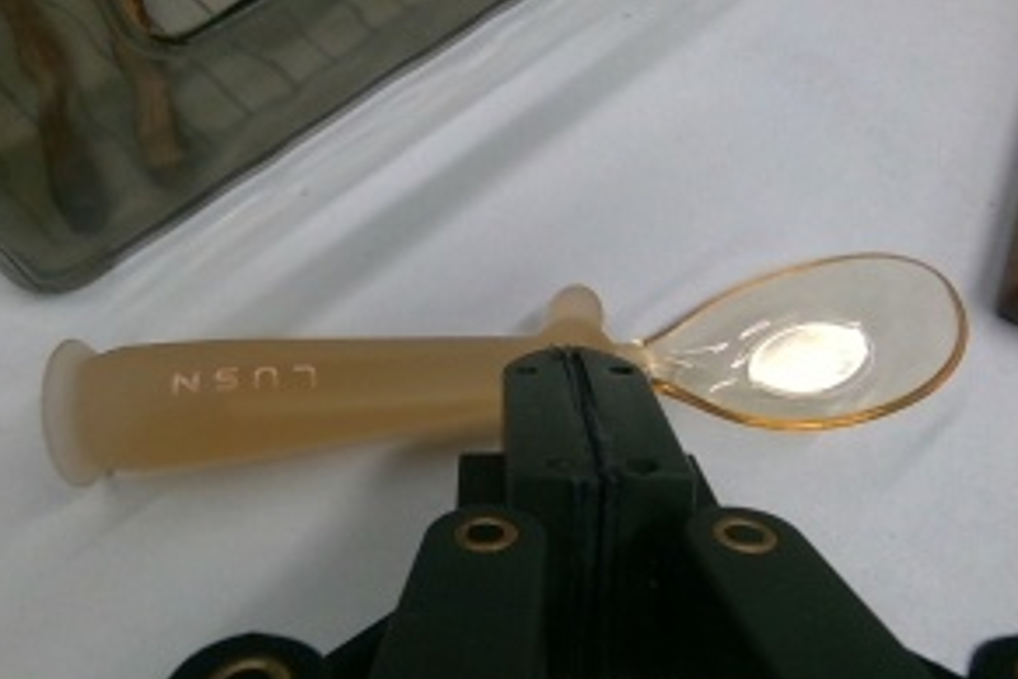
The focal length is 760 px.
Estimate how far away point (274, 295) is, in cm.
12.8
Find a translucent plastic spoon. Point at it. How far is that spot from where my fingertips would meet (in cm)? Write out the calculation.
Where the fingertips would meet: pixel (569, 407), depth ≈ 11.2 cm
Translucent plastic spoon: pixel (816, 348), depth ≈ 12.3 cm
Ahead = object depth - fingertip depth = 12.3 - 11.2 = 1.1 cm
Right of the fingertips ≈ 4.2 cm
Down from the fingertips ≈ -0.9 cm
Distance = √(ahead² + right² + down²) = √(1.1² + 4.2² + (-0.9)²) = 4.4 cm
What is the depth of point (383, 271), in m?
0.130
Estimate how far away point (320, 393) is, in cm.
10.8
